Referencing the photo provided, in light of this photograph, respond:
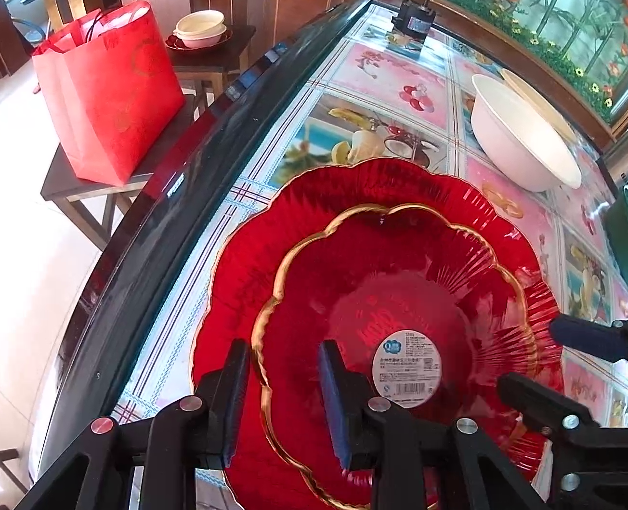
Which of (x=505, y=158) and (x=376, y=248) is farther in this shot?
(x=505, y=158)

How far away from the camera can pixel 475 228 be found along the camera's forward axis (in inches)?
6.19

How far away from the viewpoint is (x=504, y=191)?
9.02 inches

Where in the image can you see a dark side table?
[102, 190]

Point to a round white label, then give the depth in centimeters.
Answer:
(406,366), 14.2 centimeters

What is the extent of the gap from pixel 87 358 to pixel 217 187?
12.6 cm

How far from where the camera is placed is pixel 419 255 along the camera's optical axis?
161 mm

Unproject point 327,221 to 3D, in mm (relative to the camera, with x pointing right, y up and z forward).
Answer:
(6, 16, 137)

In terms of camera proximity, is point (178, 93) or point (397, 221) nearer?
point (397, 221)

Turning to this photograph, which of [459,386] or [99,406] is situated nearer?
[99,406]

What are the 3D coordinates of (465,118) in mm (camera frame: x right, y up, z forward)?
(165, 148, 266)

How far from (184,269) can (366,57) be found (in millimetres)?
302

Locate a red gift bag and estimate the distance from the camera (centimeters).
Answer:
(107, 92), 29.5 centimeters

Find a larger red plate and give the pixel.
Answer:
[334,196]

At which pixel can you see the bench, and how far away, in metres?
(155, 153), 0.469 metres

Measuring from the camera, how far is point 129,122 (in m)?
0.371

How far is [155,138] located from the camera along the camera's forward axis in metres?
0.465

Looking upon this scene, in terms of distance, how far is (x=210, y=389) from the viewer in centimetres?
8.0

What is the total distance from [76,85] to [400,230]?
16.59 inches

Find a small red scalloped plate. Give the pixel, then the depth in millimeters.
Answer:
(406, 301), 157 millimeters

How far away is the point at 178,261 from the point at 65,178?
53.6cm

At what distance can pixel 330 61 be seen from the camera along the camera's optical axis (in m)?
0.263

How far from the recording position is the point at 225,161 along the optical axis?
181 millimetres
